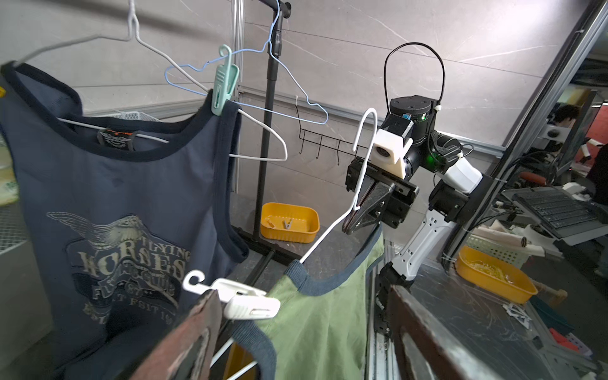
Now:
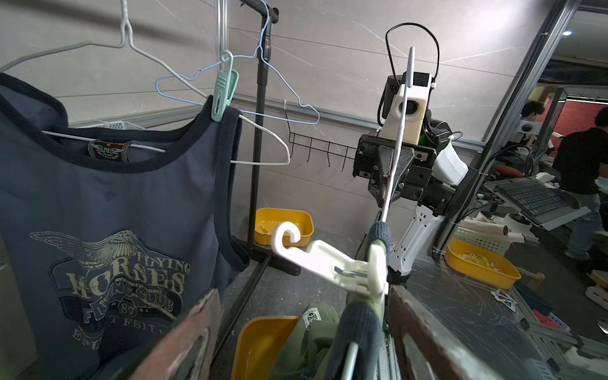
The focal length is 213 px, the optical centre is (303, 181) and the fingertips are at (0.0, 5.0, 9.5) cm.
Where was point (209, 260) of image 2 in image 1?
[208, 249]
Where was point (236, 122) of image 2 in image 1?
[235, 116]
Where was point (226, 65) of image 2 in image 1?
[226, 60]
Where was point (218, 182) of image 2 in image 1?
[217, 175]
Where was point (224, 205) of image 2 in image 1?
[223, 197]
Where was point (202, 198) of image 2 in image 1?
[202, 190]
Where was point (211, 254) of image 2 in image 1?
[210, 244]
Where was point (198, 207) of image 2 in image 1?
[198, 198]
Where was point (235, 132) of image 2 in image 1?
[234, 126]
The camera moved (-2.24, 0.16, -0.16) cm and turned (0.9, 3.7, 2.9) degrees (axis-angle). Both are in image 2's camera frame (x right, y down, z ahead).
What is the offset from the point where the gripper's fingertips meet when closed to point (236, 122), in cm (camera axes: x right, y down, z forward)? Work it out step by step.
Same point in image 1: (235, 116)
Lens distortion: small
Without the rotation = (235, 116) rotated by (-0.9, -3.7, -2.9) degrees = (217, 122)
Parallax in x = 217 - 236 = -19 px
Pixels from centre = 217 - 303 = -86 px
Depth = (focal length * move right - pixels from centre * move ahead) / parallax = (213 * (-2.24) - (-86) * (-0.16)) / (-19) = (-477.12 - 13.76) / (-19) = -490.88 / (-19) = 25.8 cm
Right of the camera ≈ -8.1 cm
Down from the camera ≈ -6.7 cm
From the fingertips = (right, down, depth) - fingertips = (-8.1, -6.7, 25.8) - (0.0, 5.0, 9.5) = (-8.1, -11.7, 16.3) cm
Between the fingers? no
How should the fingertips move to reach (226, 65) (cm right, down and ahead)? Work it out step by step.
Same point in image 1: (226, 60)
Lens distortion: small
Without the rotation = (226, 60) rotated by (-0.9, -3.7, -2.9) degrees = (205, 66)
Parallax in x = 205 - 226 = -21 px
Pixels from centre = 205 - 303 = -98 px
Depth = (focal length * move right - pixels from centre * move ahead) / parallax = (213 * (-2.24) - (-98) * (-0.16)) / (-21) = (-477.12 - 15.68) / (-21) = -492.8 / (-21) = 23.5 cm
Right of the camera ≈ -8.5 cm
Down from the camera ≈ -12.0 cm
From the fingertips = (right, down, depth) - fingertips = (-8.5, -12.0, 23.5) - (0.0, 5.0, 9.5) = (-8.5, -17.0, 14.0) cm
Between the fingers? no
